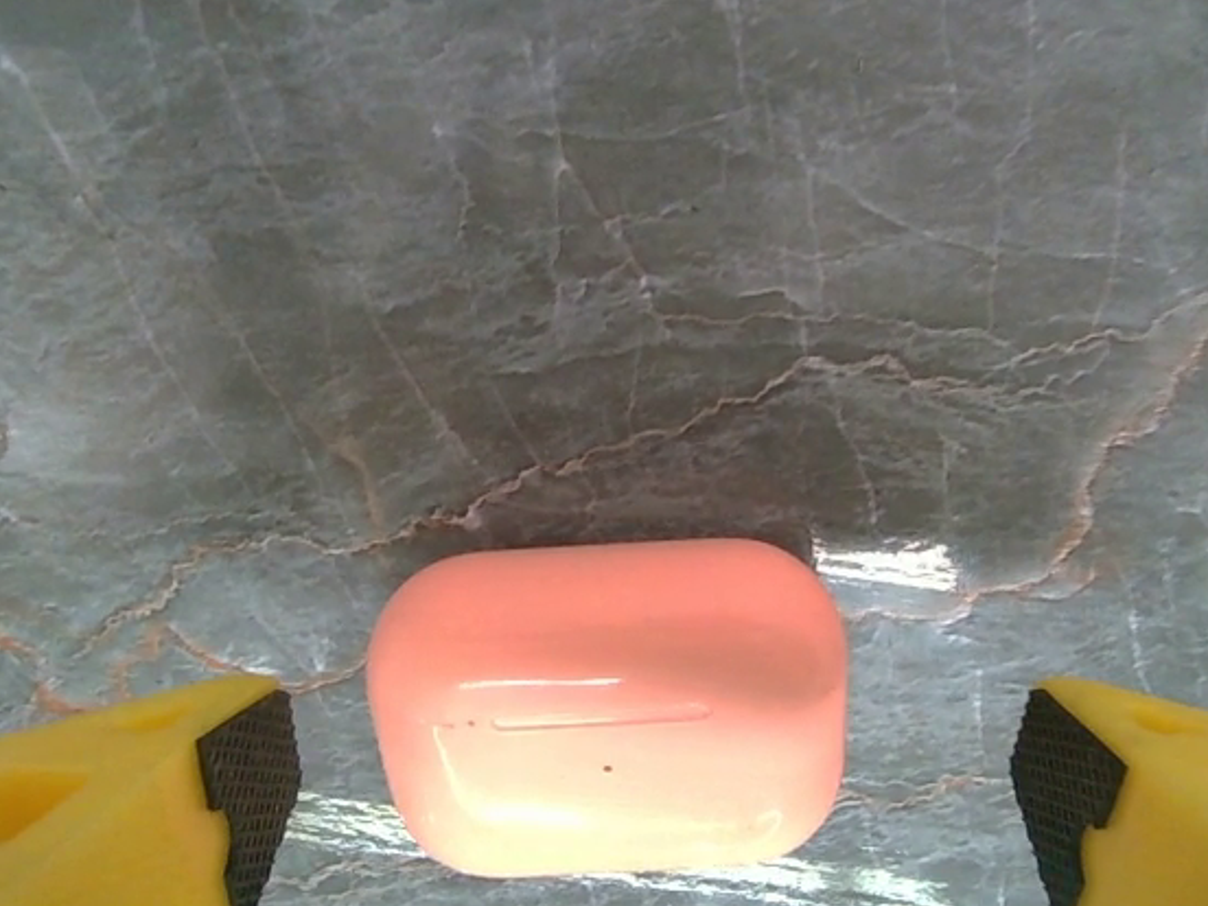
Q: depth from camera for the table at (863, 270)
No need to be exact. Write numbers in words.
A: four inches
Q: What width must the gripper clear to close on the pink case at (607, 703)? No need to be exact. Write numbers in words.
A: two inches
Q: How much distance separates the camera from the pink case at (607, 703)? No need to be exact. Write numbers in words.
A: four inches
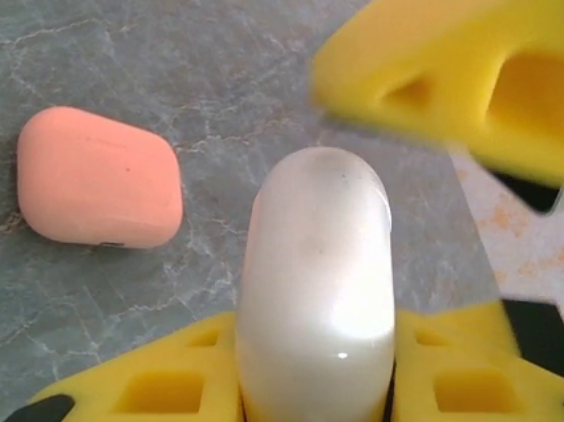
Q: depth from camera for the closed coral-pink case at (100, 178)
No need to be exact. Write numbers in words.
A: seven inches
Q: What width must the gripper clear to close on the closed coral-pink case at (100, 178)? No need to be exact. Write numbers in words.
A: two inches
